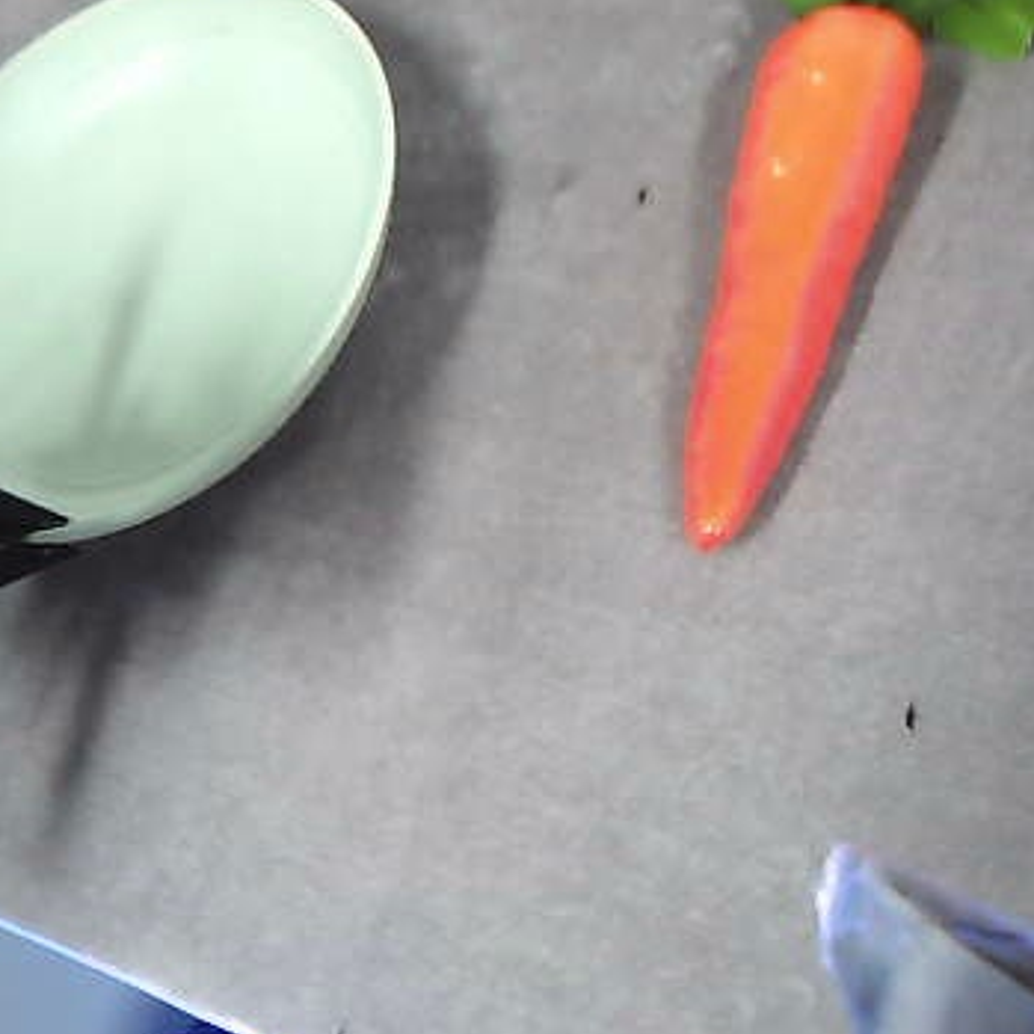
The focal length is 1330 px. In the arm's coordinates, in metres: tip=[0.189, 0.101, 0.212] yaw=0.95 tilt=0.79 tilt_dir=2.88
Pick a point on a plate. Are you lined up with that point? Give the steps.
Plate: at (146, 232)
Going straight down, the gripper lands at: (650, 1028)
Gap right in the image ≈ -0.146 m
Gap up in the image ≈ 0.249 m
Image right, in the arm's axes = (cos(yaw), sin(yaw)) = (cos(0.95), sin(0.95)) = (0.582, 0.813)
Image up, in the arm's axes = (-sin(yaw), cos(yaw)) = (-0.813, 0.582)
Move = gap right * image right + gap up * image up = -0.146 * (0.582, 0.813) + 0.249 * (-0.813, 0.582) = (-0.287, 0.026) m
New position = tip + move = (0.189, 0.101) + (-0.287, 0.026) = (-0.098, 0.127) m
Length of the move = sqrt((-0.287)^2 + 0.026^2) = 0.288 m
Lined up (within 0.02 m)? 0.288 >= 0.02, so no
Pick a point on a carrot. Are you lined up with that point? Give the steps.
Carrot: at (798, 262)
Going straight down, the gripper lands at: (650, 1028)
Gap right in the image ≈ 0.051 m
Gap up in the image ≈ 0.178 m
Image right, in the arm's axes = (cos(yaw), sin(yaw)) = (cos(0.95), sin(0.95)) = (0.582, 0.813)
Image up, in the arm's axes = (-sin(yaw), cos(yaw)) = (-0.813, 0.582)
Move = gap right * image right + gap up * image up = 0.051 * (0.582, 0.813) + 0.178 * (-0.813, 0.582) = (-0.115, 0.145) m
New position = tip + move = (0.189, 0.101) + (-0.115, 0.145) = (0.074, 0.246) m
Length of the move = sqrt((-0.115)^2 + 0.145^2) = 0.185 m
Lined up (within 0.02 m)? 0.185 >= 0.02, so no
